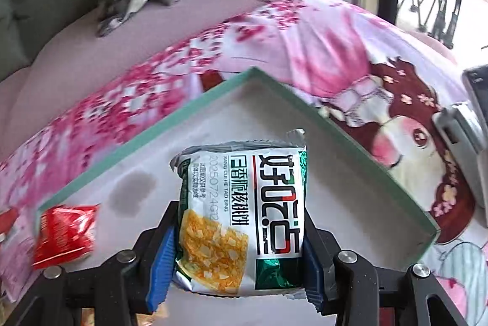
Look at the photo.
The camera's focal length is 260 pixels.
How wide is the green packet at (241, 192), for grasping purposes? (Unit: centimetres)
4.7 centimetres
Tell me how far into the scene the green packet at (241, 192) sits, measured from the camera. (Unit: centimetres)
Roughly 9.5 centimetres from the viewpoint.
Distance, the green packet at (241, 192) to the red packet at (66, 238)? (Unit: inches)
~6.6 inches
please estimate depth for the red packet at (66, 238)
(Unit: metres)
It's 0.167 metres away.
